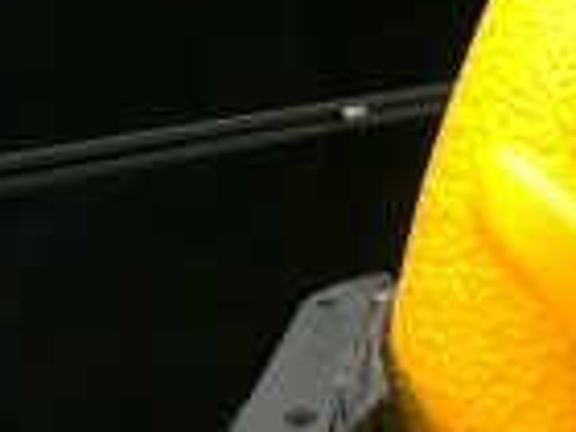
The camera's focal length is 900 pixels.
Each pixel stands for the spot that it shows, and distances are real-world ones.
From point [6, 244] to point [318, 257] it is 0.390 metres.
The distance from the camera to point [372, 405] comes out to 0.080 metres.
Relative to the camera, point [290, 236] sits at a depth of 1.253 metres.
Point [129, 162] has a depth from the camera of 1.085 metres.
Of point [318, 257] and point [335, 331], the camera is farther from point [318, 257].
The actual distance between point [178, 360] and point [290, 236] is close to 0.219 metres.
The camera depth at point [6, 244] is 1.123 metres.
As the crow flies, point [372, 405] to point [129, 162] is 1.023 metres.
